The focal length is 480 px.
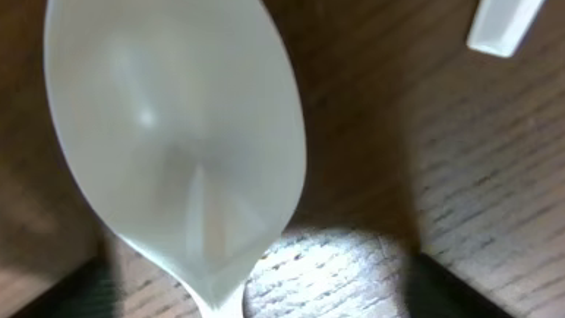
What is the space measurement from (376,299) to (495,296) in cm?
2.4

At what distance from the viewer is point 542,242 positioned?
96 millimetres

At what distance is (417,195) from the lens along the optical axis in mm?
90

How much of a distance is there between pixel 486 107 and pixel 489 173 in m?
0.013

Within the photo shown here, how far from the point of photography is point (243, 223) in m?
0.087

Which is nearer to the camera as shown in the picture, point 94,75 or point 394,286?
point 94,75

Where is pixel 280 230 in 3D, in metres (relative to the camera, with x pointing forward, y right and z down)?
(0.087, -0.001, 0.013)

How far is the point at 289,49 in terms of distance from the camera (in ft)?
0.248

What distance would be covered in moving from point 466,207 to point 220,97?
0.050 meters

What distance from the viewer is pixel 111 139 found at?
80 millimetres

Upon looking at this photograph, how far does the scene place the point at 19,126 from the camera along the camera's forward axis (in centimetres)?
8.1

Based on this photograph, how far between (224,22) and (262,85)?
0.039 feet

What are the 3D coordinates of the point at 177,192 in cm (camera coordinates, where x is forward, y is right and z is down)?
(8.5, -1.9, 0.6)

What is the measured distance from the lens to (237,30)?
7.3 centimetres

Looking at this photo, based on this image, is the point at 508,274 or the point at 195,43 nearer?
the point at 195,43

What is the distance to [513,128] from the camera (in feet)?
0.278

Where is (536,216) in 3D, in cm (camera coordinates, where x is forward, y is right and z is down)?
(9.3, 4.7, 1.0)

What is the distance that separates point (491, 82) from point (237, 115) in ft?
0.140

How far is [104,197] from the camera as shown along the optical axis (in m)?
0.082

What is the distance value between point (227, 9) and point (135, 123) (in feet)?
0.083
